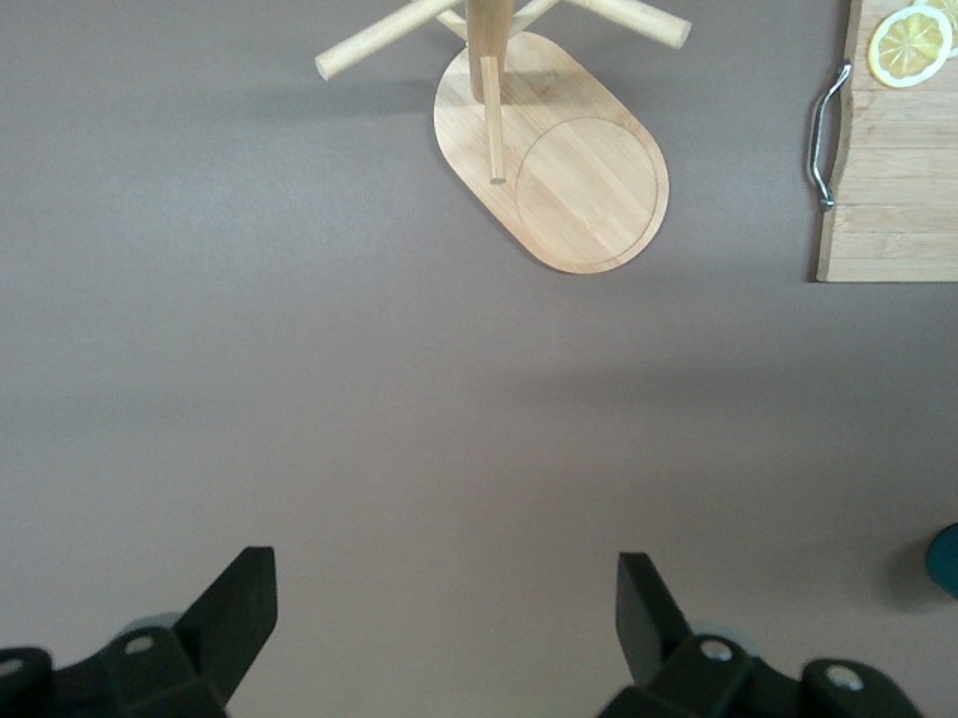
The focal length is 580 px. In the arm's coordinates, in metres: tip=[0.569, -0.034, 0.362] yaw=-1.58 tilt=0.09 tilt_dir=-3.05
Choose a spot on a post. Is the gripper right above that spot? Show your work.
Post: pixel (481, 23)
Going straight down, the gripper lands at: (468, 360)
Offset right in the image ~ 0.014 m
Offset up in the image ~ 0.211 m
Image right, in the arm's axes = (cos(yaw), sin(yaw)) = (cos(-1.58), sin(-1.58)) = (-0.009, -1.000)
Image up, in the arm's axes = (-sin(yaw), cos(yaw)) = (1.000, -0.009)
Move = offset right * image right + offset up * image up = 0.014 * (-0.009, -1.000) + 0.211 * (1.000, -0.009) = (0.211, -0.016) m
New position = tip + move = (0.569, -0.034) + (0.211, -0.016) = (0.780, -0.050) m
Length of the move = sqrt(0.211**2 + (-0.016)**2) = 0.212 m
Lined up (within 0.02 m)? 0.212 >= 0.02, so no
